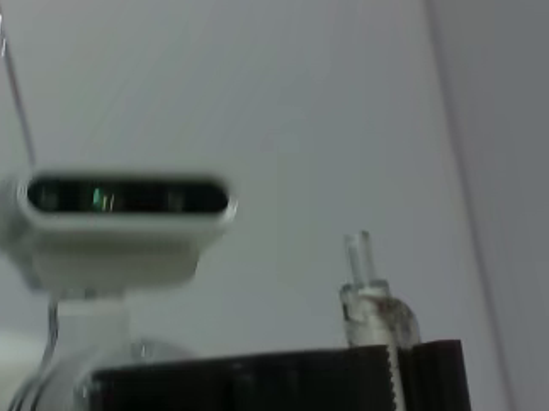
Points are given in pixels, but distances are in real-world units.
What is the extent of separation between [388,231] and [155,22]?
0.879 feet

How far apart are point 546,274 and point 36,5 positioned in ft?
1.49

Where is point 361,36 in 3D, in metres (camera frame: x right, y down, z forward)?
(0.074, -0.146, 0.904)

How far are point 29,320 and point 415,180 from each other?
1.158ft

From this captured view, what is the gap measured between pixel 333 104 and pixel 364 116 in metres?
0.03

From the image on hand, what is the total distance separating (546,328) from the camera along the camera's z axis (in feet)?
2.77

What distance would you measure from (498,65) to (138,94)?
0.28 meters

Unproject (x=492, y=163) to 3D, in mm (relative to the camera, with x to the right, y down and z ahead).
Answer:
(177, -34, 870)

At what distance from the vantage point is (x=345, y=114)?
2.939 ft

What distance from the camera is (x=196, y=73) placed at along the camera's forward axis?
85.4 cm

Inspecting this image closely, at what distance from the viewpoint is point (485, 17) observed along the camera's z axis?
83.1 centimetres

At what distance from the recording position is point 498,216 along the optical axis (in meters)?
0.88

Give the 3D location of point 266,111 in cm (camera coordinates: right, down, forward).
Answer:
(-0.7, -8.0, 87.3)

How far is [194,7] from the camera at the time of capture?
855mm

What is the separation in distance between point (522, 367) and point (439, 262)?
0.367ft

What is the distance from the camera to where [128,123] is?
0.83m

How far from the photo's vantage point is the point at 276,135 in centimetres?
87.5

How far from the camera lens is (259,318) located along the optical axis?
86.9cm
